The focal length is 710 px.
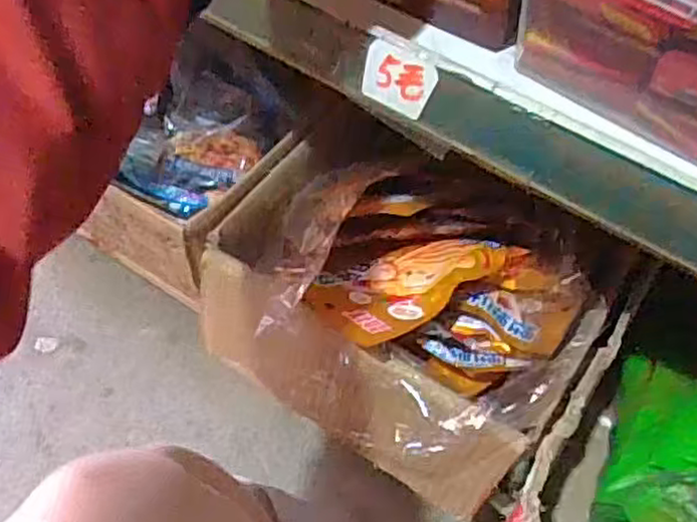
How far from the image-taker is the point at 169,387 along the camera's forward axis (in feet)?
2.653

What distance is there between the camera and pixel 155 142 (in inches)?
26.36

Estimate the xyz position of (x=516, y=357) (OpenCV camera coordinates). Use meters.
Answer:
(0.120, 0.069, 0.504)

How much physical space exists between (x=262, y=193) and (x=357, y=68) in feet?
0.596

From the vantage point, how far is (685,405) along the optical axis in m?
0.510

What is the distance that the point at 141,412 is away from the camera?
793 mm

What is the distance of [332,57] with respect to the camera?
414 mm

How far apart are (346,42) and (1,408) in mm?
600

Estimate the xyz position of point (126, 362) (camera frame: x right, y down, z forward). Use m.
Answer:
(-0.258, 0.118, 0.822)

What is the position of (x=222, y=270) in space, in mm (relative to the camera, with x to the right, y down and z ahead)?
(-95, 7, 534)

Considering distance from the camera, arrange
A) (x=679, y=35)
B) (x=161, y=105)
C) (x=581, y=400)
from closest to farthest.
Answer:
(x=679, y=35) < (x=581, y=400) < (x=161, y=105)

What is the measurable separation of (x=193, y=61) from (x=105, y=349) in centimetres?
36.3

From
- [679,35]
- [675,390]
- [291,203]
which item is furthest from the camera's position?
[291,203]

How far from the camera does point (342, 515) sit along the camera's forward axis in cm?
73.8

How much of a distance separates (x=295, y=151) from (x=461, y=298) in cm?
18.4

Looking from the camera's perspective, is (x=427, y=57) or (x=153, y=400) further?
(x=153, y=400)

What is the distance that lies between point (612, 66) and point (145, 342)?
0.637 metres

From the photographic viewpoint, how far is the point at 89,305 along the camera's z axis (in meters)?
0.854

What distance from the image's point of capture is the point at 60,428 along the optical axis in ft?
2.528

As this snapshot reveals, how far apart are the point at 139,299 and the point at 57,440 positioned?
18.6cm

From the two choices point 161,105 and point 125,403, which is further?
point 125,403

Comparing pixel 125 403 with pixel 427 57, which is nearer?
pixel 427 57

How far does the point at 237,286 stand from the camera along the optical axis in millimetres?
534
